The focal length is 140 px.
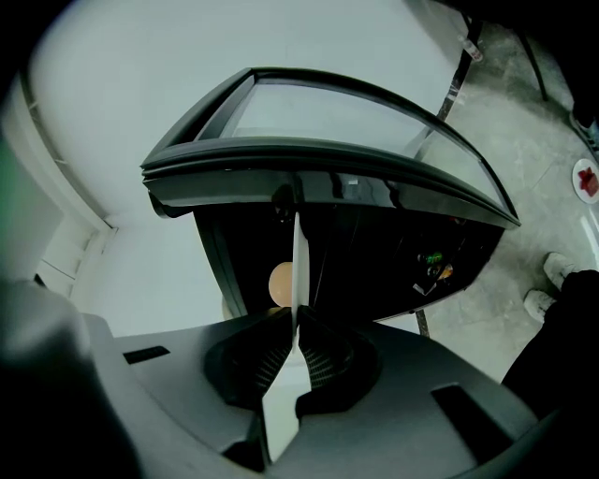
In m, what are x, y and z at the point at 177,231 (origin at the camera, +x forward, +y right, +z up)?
(0.892, -0.948, 0.048)

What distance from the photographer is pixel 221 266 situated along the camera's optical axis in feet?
0.603

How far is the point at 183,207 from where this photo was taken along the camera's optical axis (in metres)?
0.118

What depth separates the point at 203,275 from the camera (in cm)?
76.1

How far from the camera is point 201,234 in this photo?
0.503 ft

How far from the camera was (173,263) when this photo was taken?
76.9 centimetres

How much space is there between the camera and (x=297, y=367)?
555 millimetres

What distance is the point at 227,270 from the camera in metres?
0.190

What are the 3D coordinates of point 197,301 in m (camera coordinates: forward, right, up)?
(0.677, -0.601, -0.373)

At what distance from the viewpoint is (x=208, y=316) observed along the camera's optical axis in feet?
2.119

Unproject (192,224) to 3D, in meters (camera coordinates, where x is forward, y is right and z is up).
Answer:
(0.939, -0.834, 0.106)

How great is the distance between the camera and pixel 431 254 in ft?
1.484
